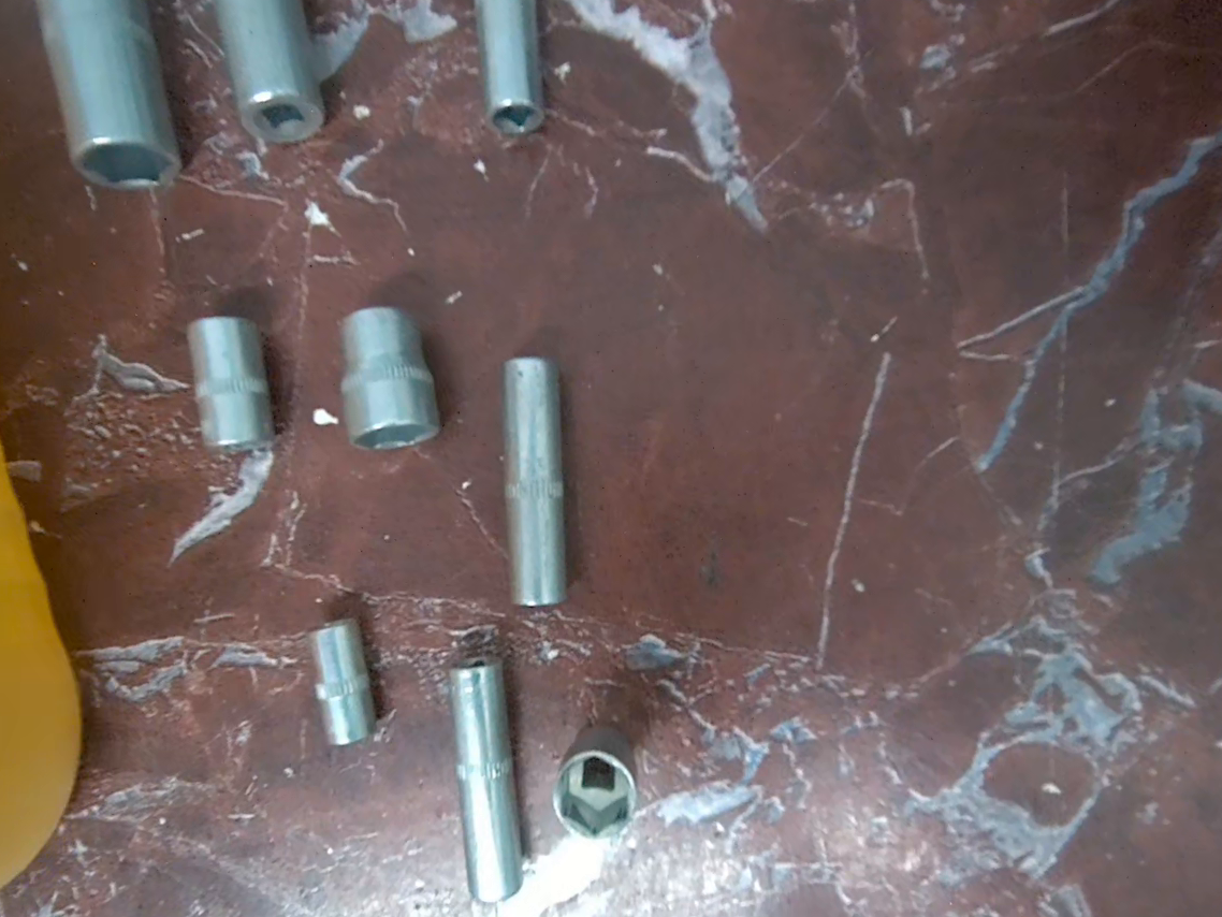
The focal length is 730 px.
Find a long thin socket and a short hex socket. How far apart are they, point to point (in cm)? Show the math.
Long thin socket: at (99, 53), depth: about 14.2 cm
Short hex socket: at (386, 389), depth: about 14.1 cm
Gap in the image plane: about 8.4 cm
Depth gap = 14.2 - 14.1 = 0.1 cm
Total distance = sqrt(gap in the image plane^2 + depth gap^2) = sqrt(8.4^2 + 0.1^2) = 8.4 cm
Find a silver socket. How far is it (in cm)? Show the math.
Position in the image: (471, 684)
Edges: (473, 665), (498, 901)
Span in pixels = sqrt((498 - 473)^2 + (901 - 665)^2) = 237 px
Real span: about 4.8 cm
Depth = focal length * real span / span in pixels = 730 * 4.8 / 237 = 14.8 cm
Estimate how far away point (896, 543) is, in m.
0.149
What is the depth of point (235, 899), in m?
0.172
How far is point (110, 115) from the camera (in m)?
0.143
